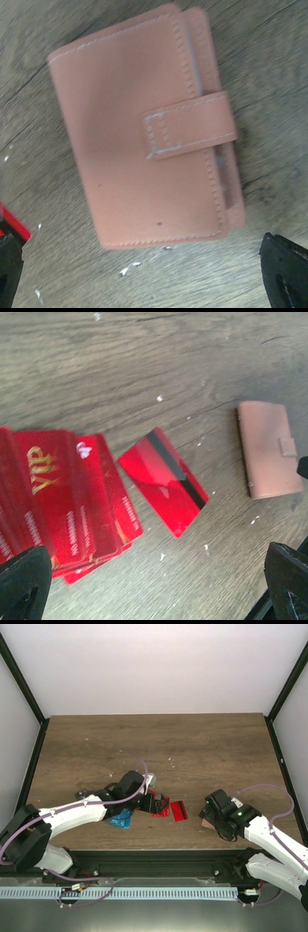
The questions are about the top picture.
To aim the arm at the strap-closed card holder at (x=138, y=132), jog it 0.001 m to the left and 0.032 m up.
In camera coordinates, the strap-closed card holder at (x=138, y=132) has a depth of 0.119 m.
